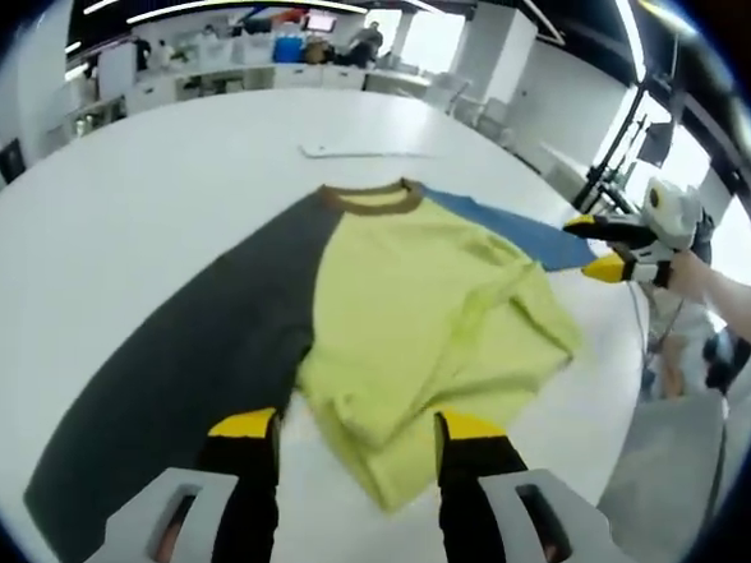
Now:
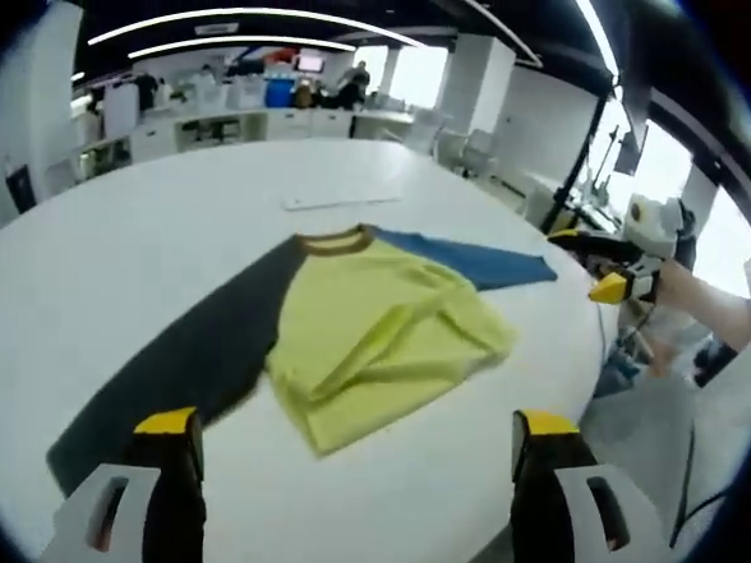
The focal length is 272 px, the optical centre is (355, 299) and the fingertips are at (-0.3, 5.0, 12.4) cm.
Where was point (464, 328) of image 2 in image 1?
[539, 321]
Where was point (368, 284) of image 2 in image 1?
[423, 256]
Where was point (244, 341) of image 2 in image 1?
[270, 337]
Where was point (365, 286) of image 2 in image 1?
[421, 260]
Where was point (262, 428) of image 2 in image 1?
[306, 475]
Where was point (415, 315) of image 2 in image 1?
[487, 303]
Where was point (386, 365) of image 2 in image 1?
[470, 374]
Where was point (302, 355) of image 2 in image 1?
[359, 368]
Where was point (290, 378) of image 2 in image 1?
[343, 410]
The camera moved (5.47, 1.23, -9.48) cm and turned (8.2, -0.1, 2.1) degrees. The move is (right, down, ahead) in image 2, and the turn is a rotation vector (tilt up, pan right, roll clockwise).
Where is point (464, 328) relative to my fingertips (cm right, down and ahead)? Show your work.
Same point in image 1: (539, 321)
Lens distortion: too large to triangulate
Depth by eye ≈ 32.8 cm
Right of the camera ≈ 14.0 cm
Down from the camera ≈ 3.7 cm
From the fingertips = (right, down, depth) - fingertips = (14.0, 3.7, 32.8) - (-0.3, 5.0, 12.4) = (14.3, -1.3, 20.4) cm
Is that point where the fingertips would close? no
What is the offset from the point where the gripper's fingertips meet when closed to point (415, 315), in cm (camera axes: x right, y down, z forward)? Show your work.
Same point in image 1: (487, 303)
Lens distortion: too large to triangulate
Depth by eye ≈ 33.0 cm
Right of the camera = (x - centre x) · depth / focal length = (415 - 355) · 33.0 / 272 = 7.3 cm
Down from the camera = (y - centre y) · depth / focal length = (315 - 299) · 33.0 / 272 = 1.9 cm
From the fingertips = (right, down, depth) - fingertips = (7.3, 1.9, 33.0) - (-0.3, 5.0, 12.4) = (7.6, -3.1, 20.6) cm
Is that point where the fingertips would close? no
